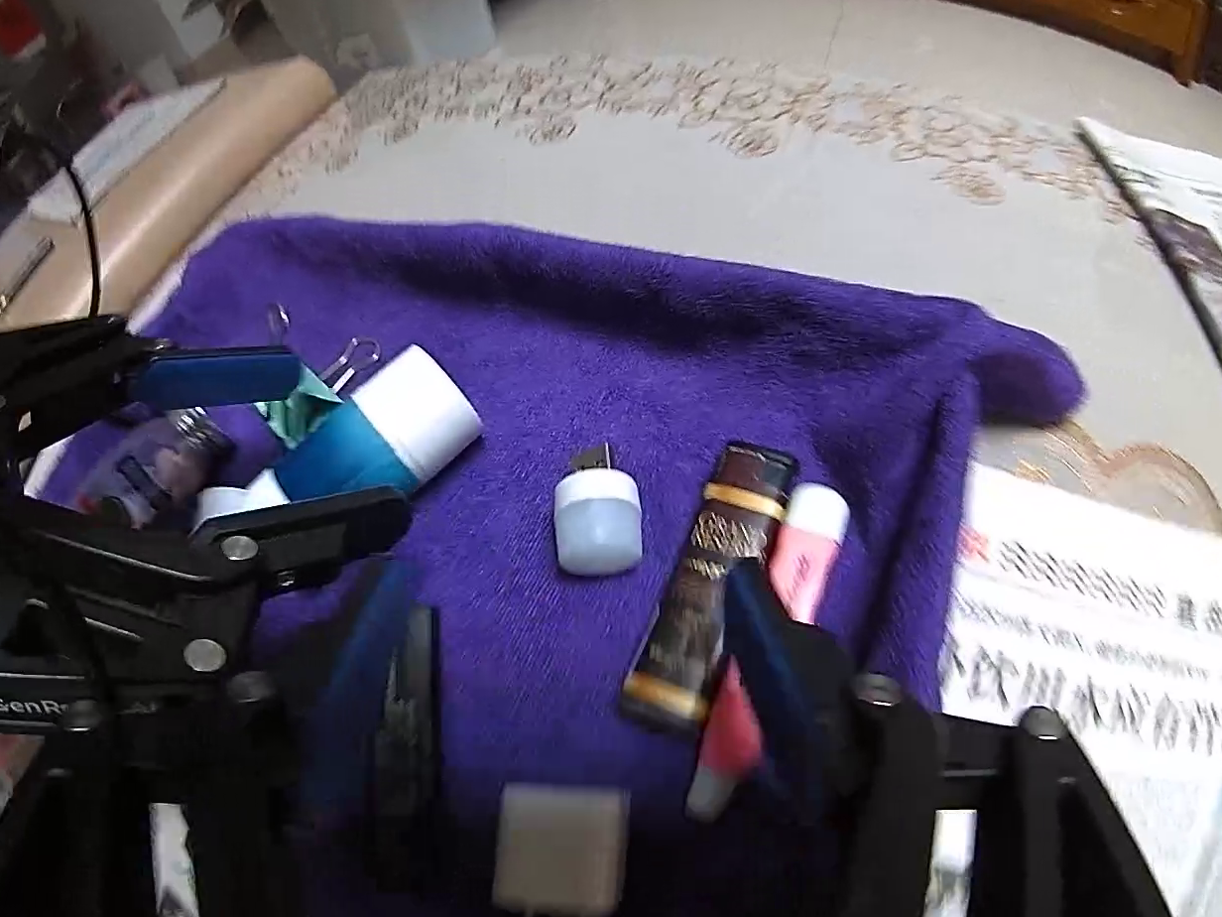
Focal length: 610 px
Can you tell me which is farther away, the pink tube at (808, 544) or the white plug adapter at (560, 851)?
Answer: pink tube
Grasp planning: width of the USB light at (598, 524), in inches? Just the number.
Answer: 0.9
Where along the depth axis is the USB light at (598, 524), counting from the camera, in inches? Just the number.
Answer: 6.0
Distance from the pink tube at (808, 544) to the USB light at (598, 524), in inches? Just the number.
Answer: 2.1
